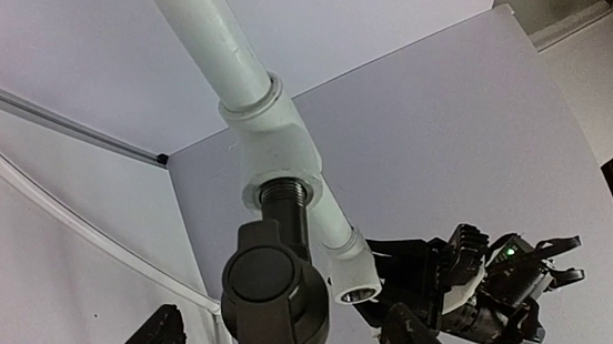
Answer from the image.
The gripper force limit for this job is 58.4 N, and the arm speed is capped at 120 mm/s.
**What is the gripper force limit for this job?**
58.4 N

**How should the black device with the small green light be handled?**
It should be handled gently, avoiding any strain on its protruding parts.

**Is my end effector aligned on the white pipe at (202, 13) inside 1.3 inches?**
No

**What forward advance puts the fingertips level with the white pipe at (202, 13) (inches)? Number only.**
3.2

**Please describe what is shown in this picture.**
The picture shows white pipes joined by fittings, with a black knobbed fixture in the foreground and a black mechanical device with a small green light to the right, against pale panels.

